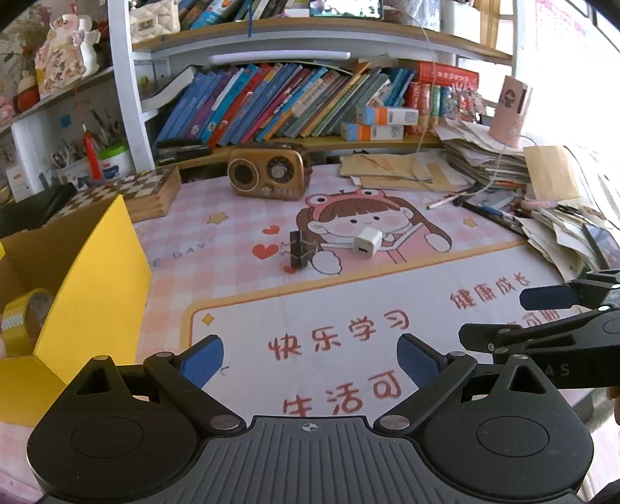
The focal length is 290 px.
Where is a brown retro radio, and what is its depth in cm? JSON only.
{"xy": [267, 170], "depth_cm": 43.8}
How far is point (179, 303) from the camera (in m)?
0.296
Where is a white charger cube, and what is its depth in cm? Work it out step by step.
Location: (367, 240)
Opposite edges: (362, 254), (373, 228)
Apparent size = sqrt((373 - 362)^2 + (254 - 228)^2) = 28 px
Real size: about 3.5 cm
Depth = focal length * real size / apparent size = 290 * 3.5 / 28 = 36.2 cm
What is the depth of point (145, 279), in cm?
30.8
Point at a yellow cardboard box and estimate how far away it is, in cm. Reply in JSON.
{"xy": [88, 295], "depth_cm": 17.9}
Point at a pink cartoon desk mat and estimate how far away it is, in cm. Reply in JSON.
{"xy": [317, 309], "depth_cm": 28.7}
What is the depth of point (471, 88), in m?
0.597
